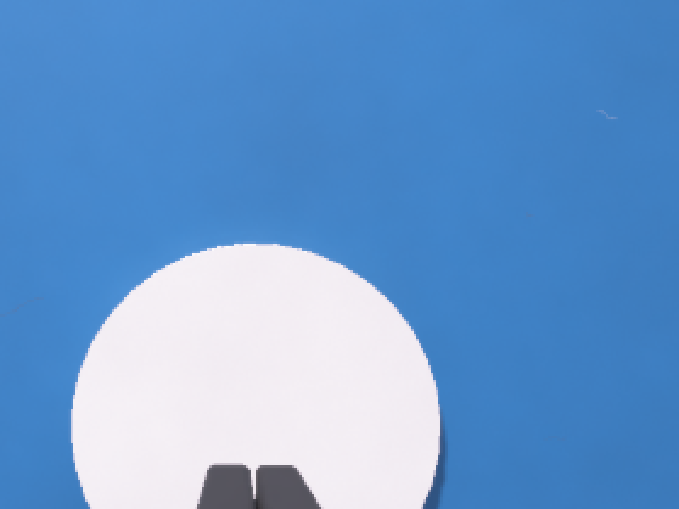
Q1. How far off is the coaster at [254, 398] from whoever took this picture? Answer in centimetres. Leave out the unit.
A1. 18.3

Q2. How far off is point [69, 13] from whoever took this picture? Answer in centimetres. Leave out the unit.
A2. 17.2

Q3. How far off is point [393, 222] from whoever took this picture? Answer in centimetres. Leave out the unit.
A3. 19.1

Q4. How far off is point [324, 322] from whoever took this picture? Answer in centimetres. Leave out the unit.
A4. 18.5

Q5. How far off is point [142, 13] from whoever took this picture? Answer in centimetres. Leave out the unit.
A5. 17.6

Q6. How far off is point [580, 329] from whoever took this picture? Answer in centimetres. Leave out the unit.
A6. 20.2

